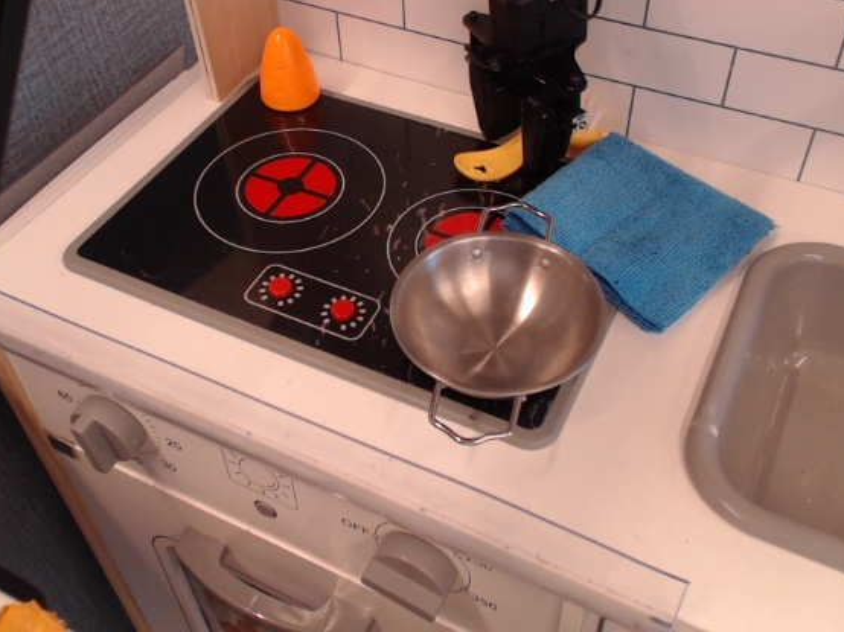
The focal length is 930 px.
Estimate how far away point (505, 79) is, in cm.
51.9
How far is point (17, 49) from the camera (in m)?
0.178
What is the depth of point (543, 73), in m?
0.476
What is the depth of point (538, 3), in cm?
47.0
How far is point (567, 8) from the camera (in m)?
0.482
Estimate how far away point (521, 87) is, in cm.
50.7
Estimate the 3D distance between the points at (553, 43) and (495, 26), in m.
0.032
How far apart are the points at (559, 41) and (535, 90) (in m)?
0.028
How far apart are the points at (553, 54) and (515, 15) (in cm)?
3.4
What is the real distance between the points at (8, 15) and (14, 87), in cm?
1.4
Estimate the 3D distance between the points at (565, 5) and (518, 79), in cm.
4.9
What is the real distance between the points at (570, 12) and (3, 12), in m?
0.356
